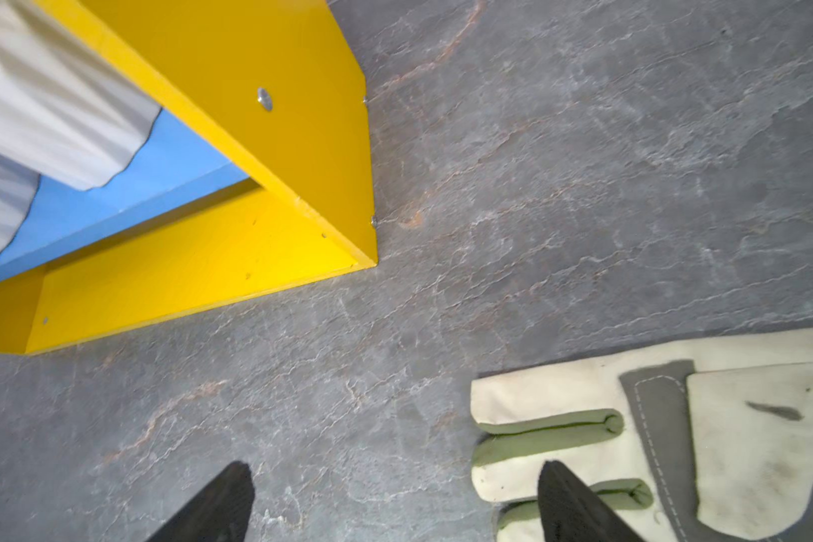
Q1. which way to nudge the arm for the white faceted pot at (7, 82), left or right
A1. left

Q2. How much farther forward along the tool axis is the white faceted pot at (7, 82) than the fingertips, in cm? No need to be exact.
A2. 10 cm

Q3. In the gripper's frame of reference, is the white faceted pot at (7, 82) up or down from the jaws' axis, and how much, in cm? No need to be exact.
A3. up: 10 cm

